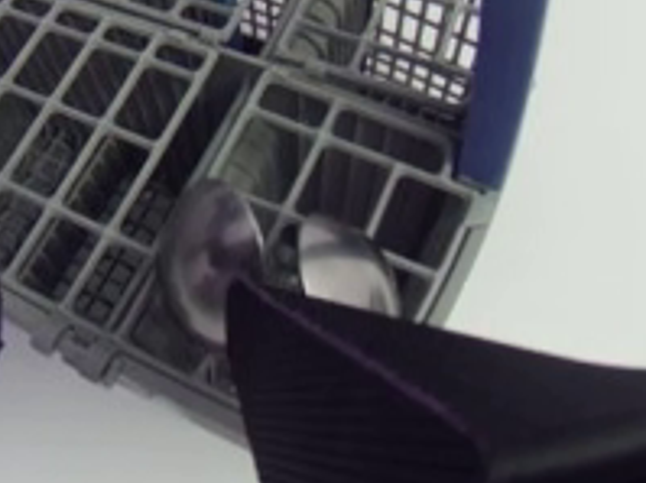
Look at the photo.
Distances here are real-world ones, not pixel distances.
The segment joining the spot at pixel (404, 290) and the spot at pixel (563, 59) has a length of 203 mm.
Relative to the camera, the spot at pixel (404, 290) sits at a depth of 148 mm.
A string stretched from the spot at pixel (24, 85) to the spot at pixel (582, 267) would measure 211 mm.
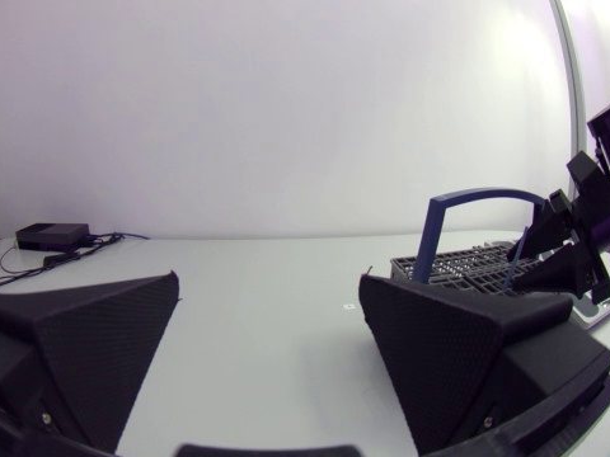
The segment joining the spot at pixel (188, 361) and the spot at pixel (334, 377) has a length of 178 mm.
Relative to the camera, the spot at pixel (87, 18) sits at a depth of 512 mm.
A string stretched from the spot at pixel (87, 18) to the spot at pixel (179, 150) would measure 573 mm.
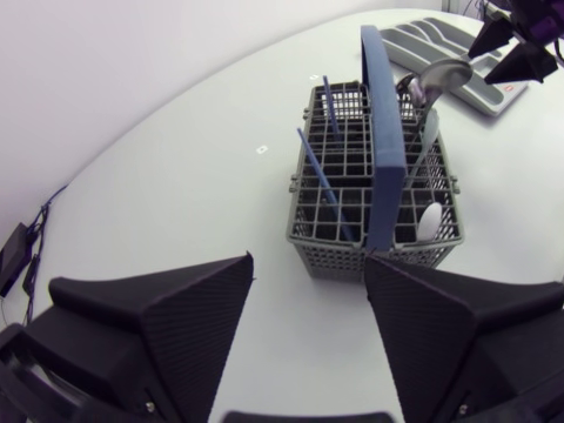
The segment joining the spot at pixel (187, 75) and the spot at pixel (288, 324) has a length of 658 mm.
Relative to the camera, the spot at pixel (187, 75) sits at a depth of 629 mm.
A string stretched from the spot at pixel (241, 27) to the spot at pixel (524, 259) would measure 821 mm.
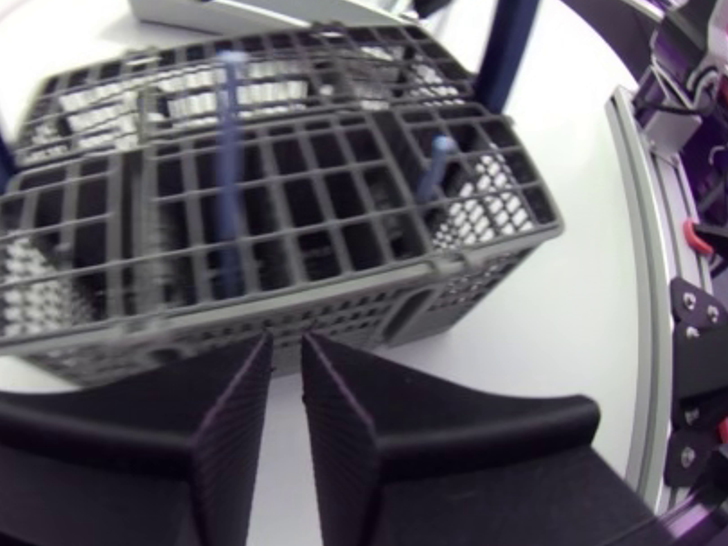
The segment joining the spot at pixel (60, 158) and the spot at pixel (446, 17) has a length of 496 mm.
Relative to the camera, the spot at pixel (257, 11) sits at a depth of 307 mm.
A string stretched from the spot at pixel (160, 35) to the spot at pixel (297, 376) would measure 387 mm.
